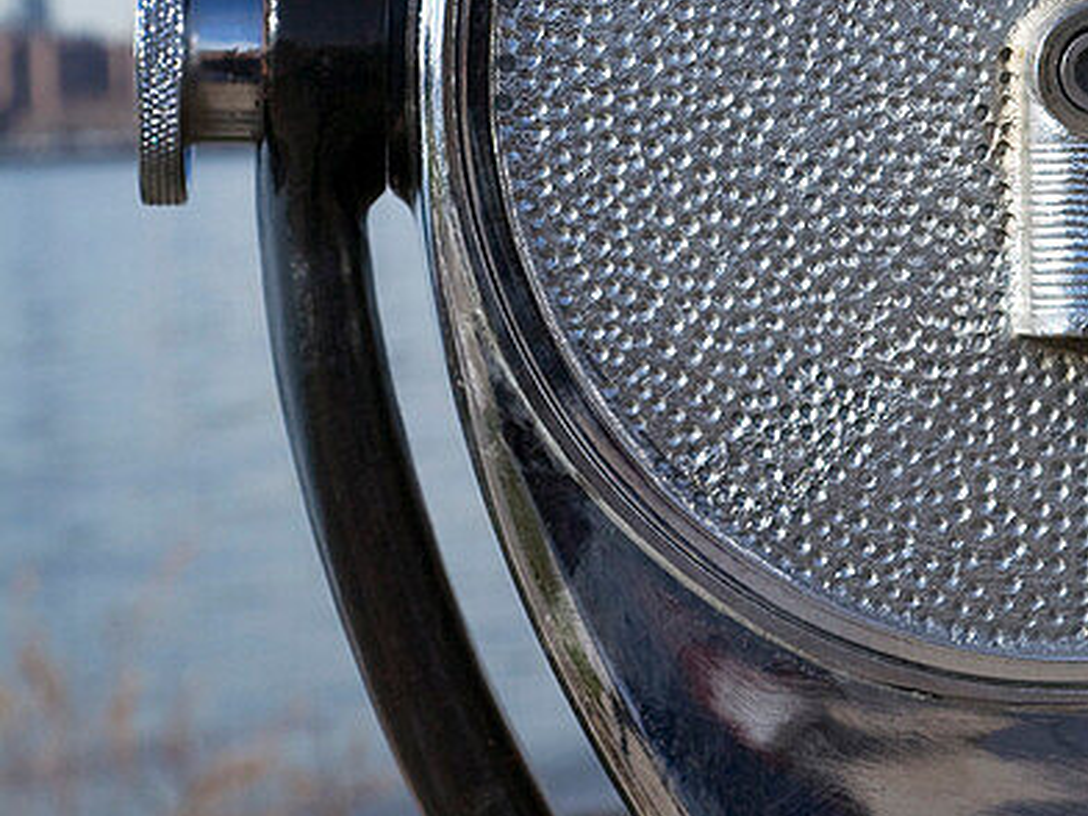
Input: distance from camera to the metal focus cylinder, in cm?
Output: 99.4 centimeters, roughly.
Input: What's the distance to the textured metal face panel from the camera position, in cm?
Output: Roughly 100.6 centimeters.
